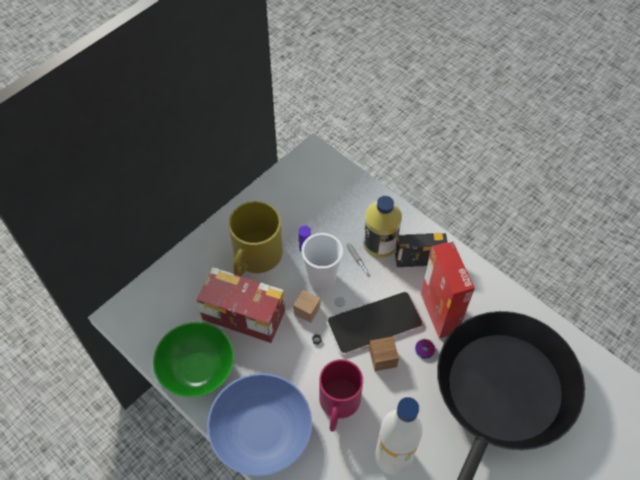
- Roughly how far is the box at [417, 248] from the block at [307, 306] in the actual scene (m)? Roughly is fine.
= 0.2
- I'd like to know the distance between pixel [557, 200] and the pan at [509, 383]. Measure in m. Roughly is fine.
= 1.2
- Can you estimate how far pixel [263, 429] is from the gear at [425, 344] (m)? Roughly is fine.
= 0.3
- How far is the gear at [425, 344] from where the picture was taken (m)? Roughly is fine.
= 1.3
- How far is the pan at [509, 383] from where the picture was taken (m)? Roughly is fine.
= 1.3
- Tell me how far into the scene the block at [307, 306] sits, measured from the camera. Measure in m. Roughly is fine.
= 1.3
